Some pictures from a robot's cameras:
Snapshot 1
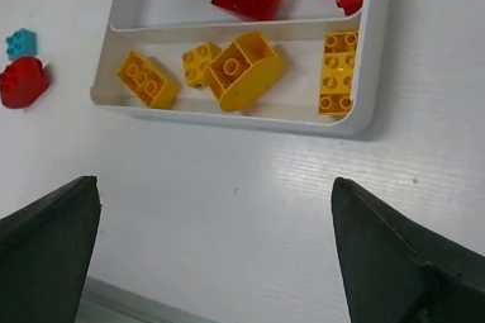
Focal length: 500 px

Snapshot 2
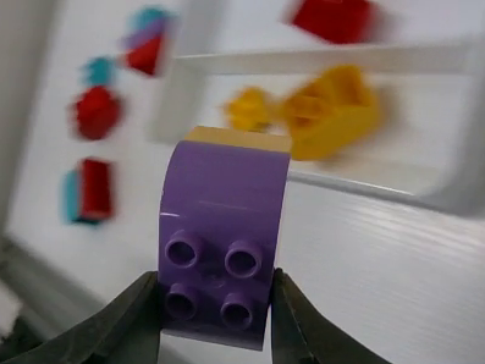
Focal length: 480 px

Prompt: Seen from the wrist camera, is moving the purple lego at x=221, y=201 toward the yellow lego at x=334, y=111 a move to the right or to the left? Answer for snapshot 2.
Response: right

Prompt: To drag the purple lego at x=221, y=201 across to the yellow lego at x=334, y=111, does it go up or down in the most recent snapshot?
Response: up

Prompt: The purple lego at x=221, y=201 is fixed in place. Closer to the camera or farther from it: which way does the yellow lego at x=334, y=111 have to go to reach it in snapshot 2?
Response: closer

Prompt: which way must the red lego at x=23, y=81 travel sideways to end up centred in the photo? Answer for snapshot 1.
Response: right

